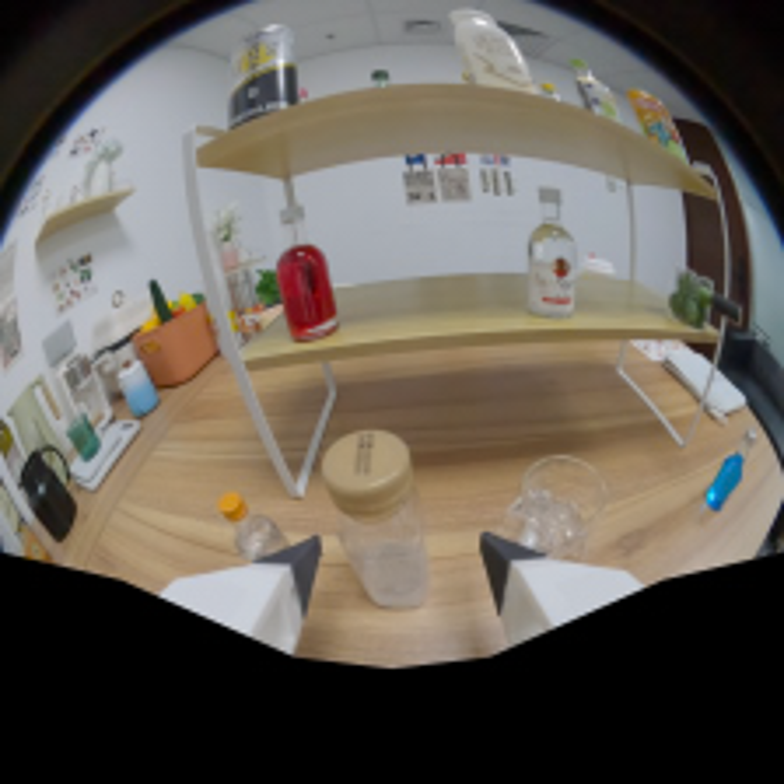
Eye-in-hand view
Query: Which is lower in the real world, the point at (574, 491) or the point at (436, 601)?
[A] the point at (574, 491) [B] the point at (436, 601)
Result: [B]
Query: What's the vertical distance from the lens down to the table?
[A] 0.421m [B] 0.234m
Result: [B]
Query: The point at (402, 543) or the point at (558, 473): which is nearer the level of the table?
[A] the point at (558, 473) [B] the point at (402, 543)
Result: [A]
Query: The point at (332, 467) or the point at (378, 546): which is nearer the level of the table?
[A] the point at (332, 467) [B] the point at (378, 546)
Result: [B]
